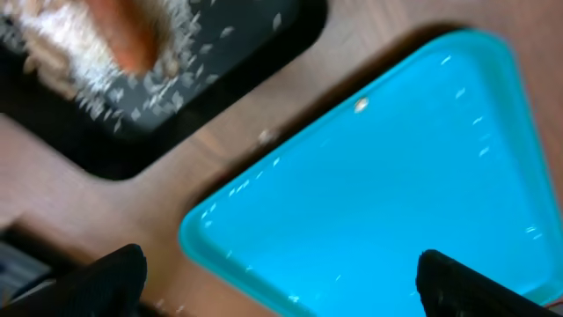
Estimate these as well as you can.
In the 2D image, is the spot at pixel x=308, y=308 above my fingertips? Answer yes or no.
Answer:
no
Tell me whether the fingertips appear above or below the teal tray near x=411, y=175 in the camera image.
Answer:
below
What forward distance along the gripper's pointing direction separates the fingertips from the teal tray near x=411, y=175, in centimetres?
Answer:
15.3
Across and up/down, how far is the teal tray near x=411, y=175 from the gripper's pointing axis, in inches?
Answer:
4.6 to the right / 2.1 down
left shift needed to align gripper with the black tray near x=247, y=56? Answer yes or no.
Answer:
yes
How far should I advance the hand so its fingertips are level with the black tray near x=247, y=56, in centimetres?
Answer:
13.0
